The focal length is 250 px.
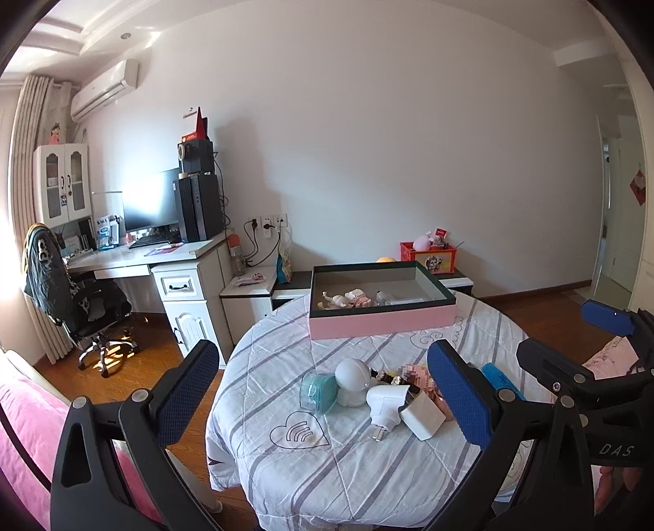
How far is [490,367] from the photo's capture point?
0.30m

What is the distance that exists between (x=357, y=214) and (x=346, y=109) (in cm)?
70.5

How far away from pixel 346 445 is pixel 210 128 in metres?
1.81

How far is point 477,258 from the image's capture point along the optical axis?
167.4 centimetres

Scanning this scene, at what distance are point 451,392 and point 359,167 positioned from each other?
1.58 meters

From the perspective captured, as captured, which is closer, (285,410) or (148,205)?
(285,410)

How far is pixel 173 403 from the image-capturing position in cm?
6.6

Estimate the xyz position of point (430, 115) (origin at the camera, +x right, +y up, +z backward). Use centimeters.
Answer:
(74.1, 104.3, -136.4)

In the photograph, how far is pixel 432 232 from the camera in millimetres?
1565

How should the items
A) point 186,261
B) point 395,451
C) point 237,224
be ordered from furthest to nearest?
point 237,224 > point 186,261 > point 395,451

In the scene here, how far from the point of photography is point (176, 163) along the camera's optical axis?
4.788ft

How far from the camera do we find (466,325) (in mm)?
436

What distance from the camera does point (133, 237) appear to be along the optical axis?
62.10 inches

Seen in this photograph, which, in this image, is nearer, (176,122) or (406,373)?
(406,373)

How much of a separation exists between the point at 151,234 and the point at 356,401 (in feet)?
6.10

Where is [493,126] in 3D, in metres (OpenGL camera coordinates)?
(1.310, 1.082, -1.347)

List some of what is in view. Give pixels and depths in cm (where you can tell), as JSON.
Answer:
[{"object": "office chair", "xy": [90, 311]}, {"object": "teal case", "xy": [319, 394], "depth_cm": 27.7}, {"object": "white plug adapter", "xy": [386, 402], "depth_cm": 24.9}, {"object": "computer", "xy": [192, 204], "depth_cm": 122.1}]

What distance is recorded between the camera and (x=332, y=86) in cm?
132.1
